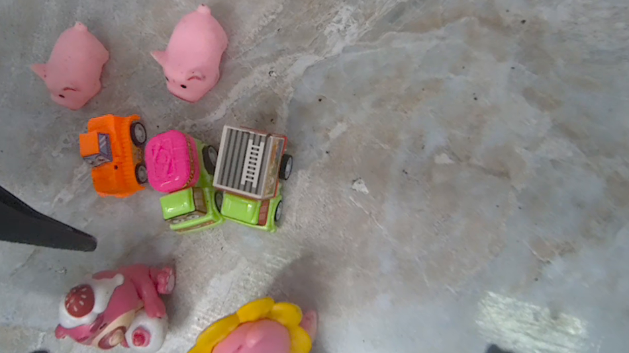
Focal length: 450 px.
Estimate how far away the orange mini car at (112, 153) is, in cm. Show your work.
Physical size ~ 4.3 cm
Opposite edges: (112, 115), (114, 195)
Size in the image = sqrt((114 - 112)**2 + (195 - 115)**2) = 80 px
Depth = focal length * physical size / size in the image = 450 * 4.3 / 80 = 24.2 cm
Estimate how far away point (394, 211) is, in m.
0.225
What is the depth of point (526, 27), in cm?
21.4
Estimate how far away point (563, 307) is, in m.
0.200
